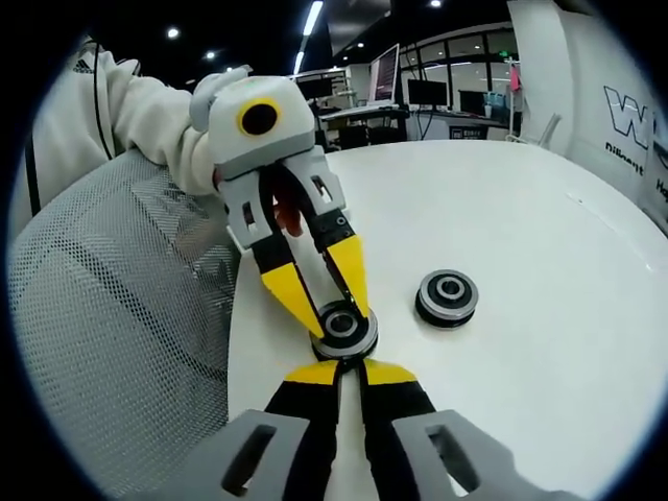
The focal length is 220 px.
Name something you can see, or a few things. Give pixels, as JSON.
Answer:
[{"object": "mesh chair", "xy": [116, 314]}]

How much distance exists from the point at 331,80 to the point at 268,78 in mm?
3952

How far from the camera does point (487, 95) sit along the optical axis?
65.37 inches

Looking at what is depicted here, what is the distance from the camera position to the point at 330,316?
132 mm

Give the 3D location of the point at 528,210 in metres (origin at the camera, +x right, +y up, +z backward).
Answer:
(0.264, 0.066, -0.229)

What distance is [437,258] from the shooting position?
186 millimetres

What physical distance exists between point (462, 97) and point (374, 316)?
3896mm

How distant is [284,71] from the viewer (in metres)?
3.886

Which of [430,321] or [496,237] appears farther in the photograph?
[496,237]

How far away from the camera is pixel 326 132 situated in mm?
3652

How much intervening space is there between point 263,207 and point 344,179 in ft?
0.855

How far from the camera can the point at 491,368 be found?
0.101 meters

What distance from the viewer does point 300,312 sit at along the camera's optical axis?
0.118 meters

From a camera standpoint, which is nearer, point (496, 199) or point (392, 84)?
point (496, 199)

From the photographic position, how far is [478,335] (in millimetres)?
122

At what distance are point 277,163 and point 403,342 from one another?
6.11 inches

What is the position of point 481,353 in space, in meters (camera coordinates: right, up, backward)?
(0.088, -0.062, -0.111)

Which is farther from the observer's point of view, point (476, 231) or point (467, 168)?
point (467, 168)
